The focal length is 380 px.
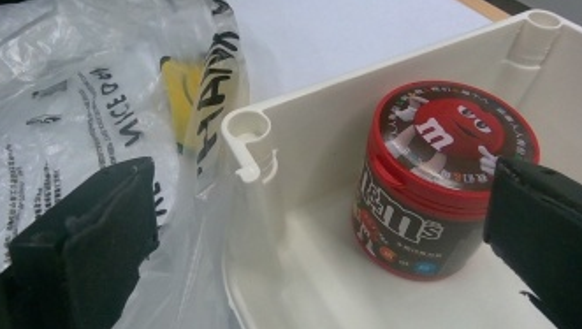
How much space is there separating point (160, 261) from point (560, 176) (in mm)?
156

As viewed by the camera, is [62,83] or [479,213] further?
[62,83]

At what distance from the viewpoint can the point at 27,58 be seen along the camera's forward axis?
258mm

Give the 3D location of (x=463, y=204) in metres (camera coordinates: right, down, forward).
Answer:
(0.061, 0.014, 0.137)

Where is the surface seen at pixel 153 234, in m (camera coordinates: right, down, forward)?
(-0.030, 0.015, 0.084)

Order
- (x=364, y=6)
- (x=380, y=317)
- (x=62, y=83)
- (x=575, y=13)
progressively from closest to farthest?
(x=380, y=317), (x=62, y=83), (x=364, y=6), (x=575, y=13)

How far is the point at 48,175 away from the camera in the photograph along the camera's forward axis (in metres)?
0.226

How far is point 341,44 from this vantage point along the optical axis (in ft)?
1.056

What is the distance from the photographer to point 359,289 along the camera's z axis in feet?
0.610

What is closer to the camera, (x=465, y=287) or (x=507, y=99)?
(x=465, y=287)

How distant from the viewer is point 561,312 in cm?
7.6

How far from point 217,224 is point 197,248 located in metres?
0.012

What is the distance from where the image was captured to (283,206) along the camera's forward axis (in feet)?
0.658

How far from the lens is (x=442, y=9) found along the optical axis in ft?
1.185

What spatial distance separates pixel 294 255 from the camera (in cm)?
19.6

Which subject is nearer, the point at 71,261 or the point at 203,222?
the point at 71,261

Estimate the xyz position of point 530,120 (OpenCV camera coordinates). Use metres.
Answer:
(0.143, -0.026, 0.228)

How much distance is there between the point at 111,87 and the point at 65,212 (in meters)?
0.240

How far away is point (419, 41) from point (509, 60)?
0.124 m

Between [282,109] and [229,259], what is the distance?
6.4cm

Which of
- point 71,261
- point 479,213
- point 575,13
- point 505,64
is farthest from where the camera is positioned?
point 575,13

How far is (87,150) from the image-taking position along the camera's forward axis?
0.781ft

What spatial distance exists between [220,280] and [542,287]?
0.369 feet
